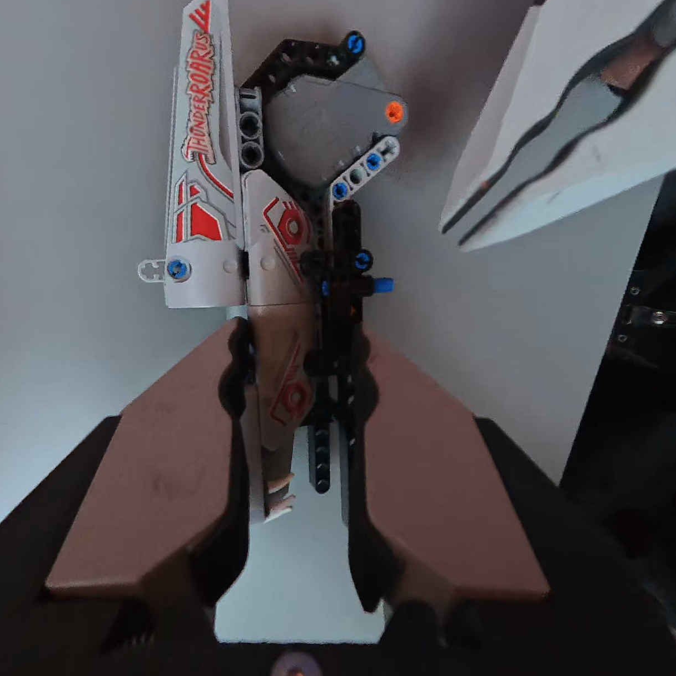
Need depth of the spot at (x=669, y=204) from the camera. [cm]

42.5 centimetres or so.

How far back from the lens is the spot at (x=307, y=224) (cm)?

Looks like 14.2 centimetres.

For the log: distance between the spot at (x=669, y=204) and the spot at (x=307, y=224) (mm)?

The distance is about 414 millimetres.

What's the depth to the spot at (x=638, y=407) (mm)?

About 353 millimetres from the camera.

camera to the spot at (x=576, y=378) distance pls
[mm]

277 millimetres, roughly.

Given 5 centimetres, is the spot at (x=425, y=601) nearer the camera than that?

No

